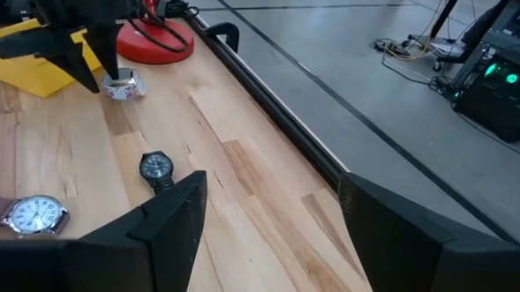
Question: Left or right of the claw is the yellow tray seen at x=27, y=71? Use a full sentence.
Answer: From the hand's current position, the yellow tray seen at x=27, y=71 is to the left.

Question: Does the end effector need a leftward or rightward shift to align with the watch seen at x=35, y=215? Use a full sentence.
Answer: Compared with the jaws, the watch seen at x=35, y=215 is off to the left.

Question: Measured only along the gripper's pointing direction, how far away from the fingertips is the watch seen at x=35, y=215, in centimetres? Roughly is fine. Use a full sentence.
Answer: Measured along the approach axis, the fingertips are short of the watch seen at x=35, y=215 by 12 cm.

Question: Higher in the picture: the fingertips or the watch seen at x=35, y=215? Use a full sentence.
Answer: The fingertips are higher in the picture.

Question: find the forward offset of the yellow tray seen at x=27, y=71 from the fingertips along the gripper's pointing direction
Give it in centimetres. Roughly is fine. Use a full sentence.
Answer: The axial distance from the jaws to the yellow tray seen at x=27, y=71 is 28 cm.

